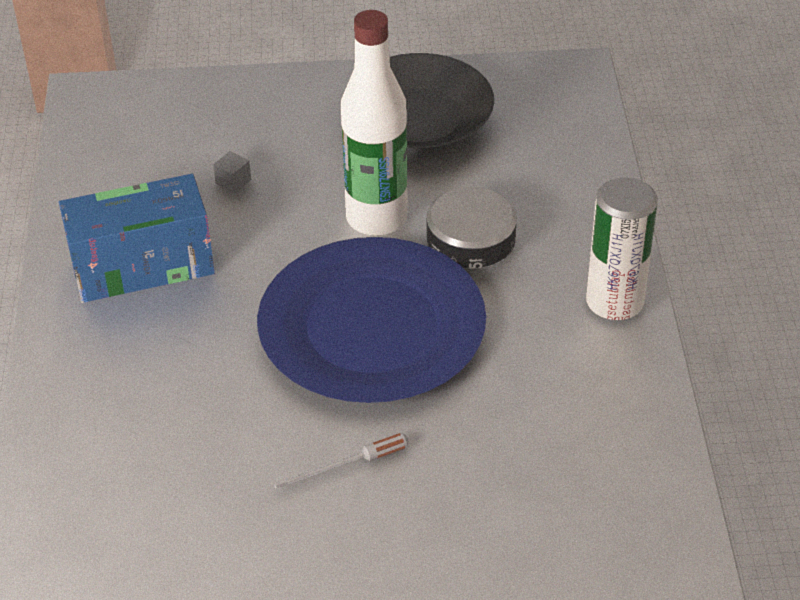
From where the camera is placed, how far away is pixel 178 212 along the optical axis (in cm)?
149.5

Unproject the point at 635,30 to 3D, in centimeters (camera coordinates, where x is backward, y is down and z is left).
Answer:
(-309.4, -50.7, -44.3)

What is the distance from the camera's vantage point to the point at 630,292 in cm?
146.9

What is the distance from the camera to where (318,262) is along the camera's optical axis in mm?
1539

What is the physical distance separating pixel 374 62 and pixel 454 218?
7.03 inches

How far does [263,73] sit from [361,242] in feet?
0.982

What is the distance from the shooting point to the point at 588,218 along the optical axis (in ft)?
5.233

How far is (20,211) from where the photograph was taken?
2.763 meters

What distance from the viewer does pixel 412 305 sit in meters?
1.510

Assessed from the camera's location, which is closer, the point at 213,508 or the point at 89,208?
the point at 213,508

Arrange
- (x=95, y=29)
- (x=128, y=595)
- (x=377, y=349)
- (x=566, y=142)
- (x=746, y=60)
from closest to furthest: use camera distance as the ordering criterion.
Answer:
(x=128, y=595)
(x=377, y=349)
(x=566, y=142)
(x=95, y=29)
(x=746, y=60)

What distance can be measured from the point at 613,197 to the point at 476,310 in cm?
16.8

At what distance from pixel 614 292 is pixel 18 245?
4.876ft

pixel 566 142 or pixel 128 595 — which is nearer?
pixel 128 595

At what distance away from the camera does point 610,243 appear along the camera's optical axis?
142.9cm

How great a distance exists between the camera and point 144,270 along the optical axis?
151.7 centimetres

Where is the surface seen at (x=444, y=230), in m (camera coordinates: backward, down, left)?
(-1.534, -0.065, -0.042)
